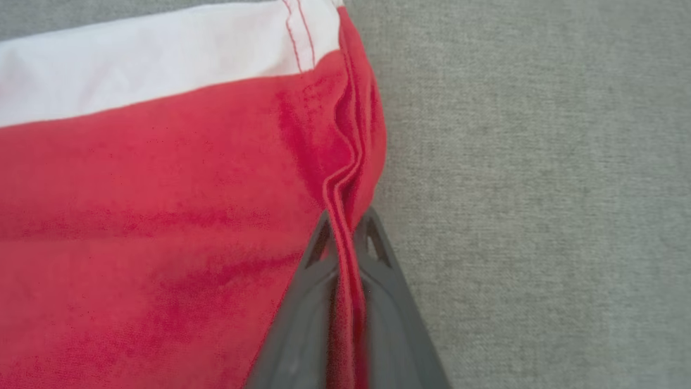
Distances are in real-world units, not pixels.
**Question:** The point at (681,338) and the point at (534,348): distance?
**Answer:** It comes to 5.2 cm.

**Question:** The point at (447,26) and the point at (16,235): distance?
**Answer:** It comes to 16.6 cm.

**Question:** The point at (280,50) and the point at (26,95): distance?
**Answer:** It comes to 9.2 cm.

**Question:** How far away from the viewer does the point at (16,235) sit?
**Answer:** I'd estimate 11.4 cm.

**Question:** I need to know: is the point at (681,338) over 7.2 cm from the camera? True or false?
**Answer:** True

**Question:** What's the distance from my viewpoint to the point at (26,95)?
**Answer:** 12.4 cm, roughly.

